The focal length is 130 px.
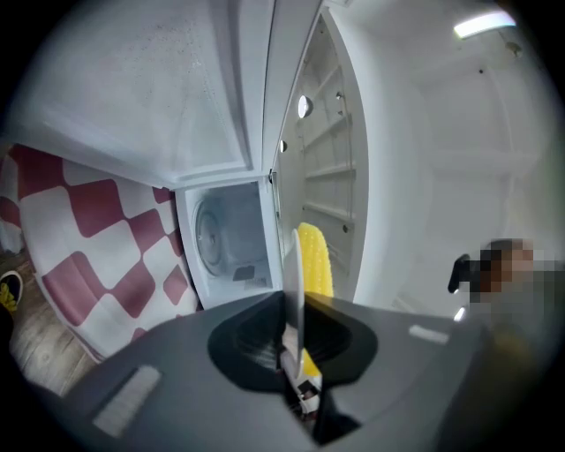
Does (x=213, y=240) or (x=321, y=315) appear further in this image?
(x=213, y=240)

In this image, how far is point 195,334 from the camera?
0.041m

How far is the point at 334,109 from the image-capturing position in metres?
2.665

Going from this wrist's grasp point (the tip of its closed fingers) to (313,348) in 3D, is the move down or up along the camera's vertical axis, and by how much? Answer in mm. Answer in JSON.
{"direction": "down", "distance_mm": 32}

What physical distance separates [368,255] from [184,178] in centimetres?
196.8

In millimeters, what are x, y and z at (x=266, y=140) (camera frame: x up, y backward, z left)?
(113, -160, 24)

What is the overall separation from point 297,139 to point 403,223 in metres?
4.680

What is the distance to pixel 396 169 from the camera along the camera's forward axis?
4.319 ft

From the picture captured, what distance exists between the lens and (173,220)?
274 mm

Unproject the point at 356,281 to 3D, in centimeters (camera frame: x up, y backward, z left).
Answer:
(-80.3, -170.1, -103.6)

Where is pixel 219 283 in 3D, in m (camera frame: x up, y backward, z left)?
(-0.177, -0.361, 0.196)

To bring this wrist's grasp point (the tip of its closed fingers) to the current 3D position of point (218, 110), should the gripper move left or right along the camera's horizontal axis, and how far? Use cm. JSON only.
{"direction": "left", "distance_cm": 6.7}

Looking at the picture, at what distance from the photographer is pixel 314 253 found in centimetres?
12.1

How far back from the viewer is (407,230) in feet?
5.483

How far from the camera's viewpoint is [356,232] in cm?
160.9

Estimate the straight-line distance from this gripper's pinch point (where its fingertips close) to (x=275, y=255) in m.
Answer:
0.221

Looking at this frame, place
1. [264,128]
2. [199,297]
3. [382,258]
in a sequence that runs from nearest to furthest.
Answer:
[264,128] < [199,297] < [382,258]

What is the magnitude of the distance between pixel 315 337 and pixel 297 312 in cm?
2.1

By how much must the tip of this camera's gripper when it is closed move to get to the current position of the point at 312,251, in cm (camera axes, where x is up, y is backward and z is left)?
(2.9, -1.2, -1.8)

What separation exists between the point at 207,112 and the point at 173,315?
351 millimetres

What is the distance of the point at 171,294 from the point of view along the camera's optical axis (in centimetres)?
21.6

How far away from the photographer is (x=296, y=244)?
100 millimetres

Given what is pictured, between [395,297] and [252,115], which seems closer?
[252,115]

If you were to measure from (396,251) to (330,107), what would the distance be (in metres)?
3.725

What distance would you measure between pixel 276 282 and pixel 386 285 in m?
2.678

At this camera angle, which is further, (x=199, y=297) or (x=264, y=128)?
(x=199, y=297)

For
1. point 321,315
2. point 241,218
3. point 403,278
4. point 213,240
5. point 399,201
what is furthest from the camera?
point 403,278
